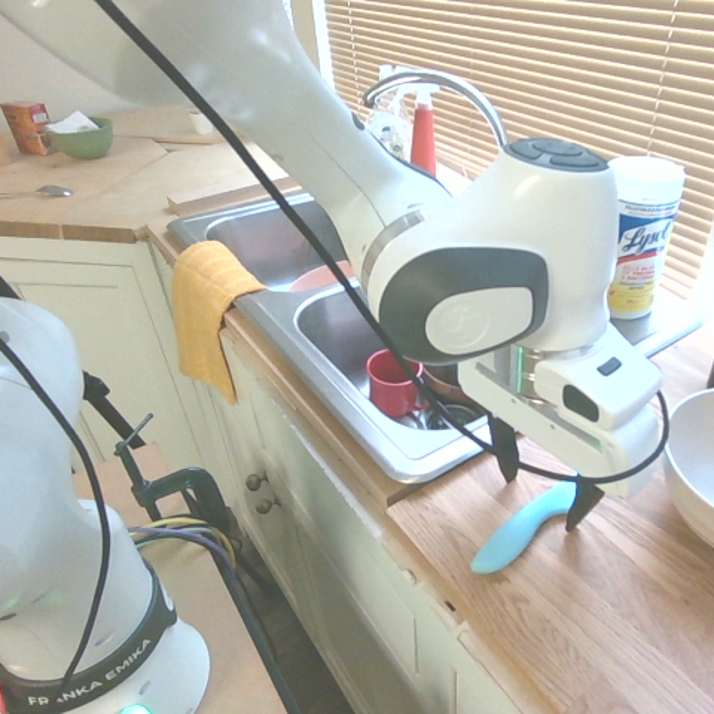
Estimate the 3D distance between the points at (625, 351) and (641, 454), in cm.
7.6
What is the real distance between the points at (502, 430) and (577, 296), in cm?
20.4
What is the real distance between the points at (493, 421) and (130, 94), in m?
0.399
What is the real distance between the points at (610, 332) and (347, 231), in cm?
21.1
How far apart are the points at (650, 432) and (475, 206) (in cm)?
21.1
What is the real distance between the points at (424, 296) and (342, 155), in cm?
13.0
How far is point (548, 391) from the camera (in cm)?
43.1
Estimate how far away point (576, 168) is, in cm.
34.7
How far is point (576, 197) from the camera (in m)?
0.353
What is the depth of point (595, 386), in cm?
41.1
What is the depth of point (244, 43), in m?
0.262
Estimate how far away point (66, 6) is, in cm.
21.9
